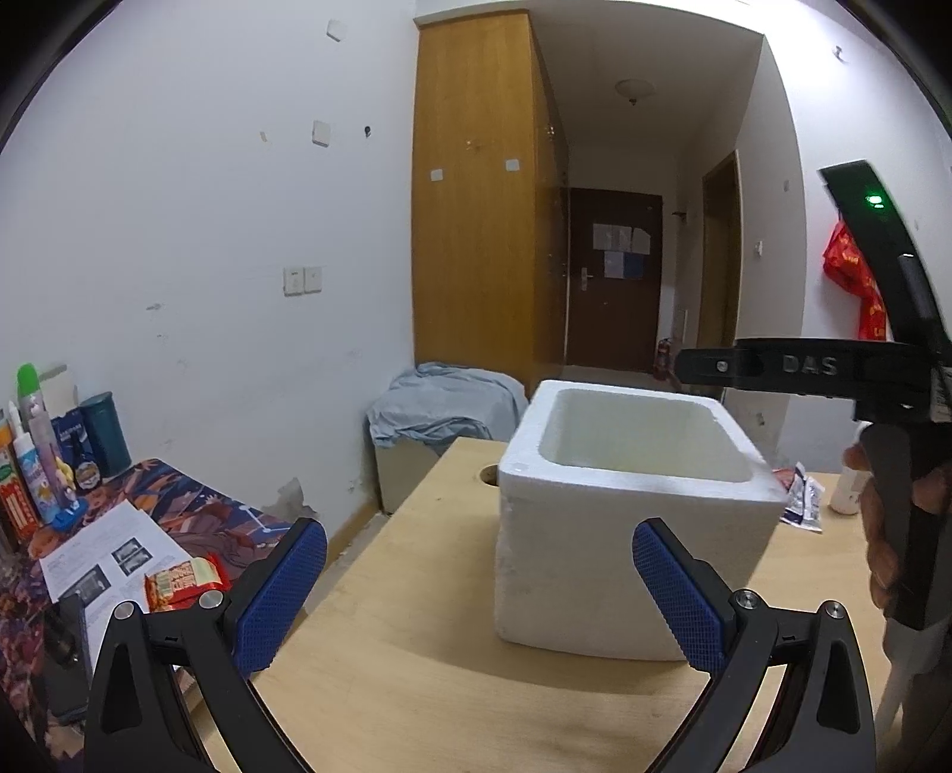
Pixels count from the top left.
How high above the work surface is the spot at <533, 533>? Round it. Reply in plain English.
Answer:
It's 5 inches up.
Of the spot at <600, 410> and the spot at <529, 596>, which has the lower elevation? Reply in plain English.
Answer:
It's the spot at <529, 596>.
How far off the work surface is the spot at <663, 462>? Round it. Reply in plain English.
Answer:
It's 4 inches up.
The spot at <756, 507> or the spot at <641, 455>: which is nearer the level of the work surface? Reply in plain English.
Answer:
It's the spot at <641, 455>.
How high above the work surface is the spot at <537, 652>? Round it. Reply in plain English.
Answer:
Its height is 0 inches.
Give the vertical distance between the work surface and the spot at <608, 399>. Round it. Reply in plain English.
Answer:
Its height is 6 inches.
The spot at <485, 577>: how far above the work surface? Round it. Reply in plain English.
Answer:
Its height is 0 inches.
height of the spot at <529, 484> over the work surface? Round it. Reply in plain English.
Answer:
Its height is 6 inches.
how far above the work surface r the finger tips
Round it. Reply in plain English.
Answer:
The tips are 7 inches up.
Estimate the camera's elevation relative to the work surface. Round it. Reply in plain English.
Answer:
It's 10 inches up.
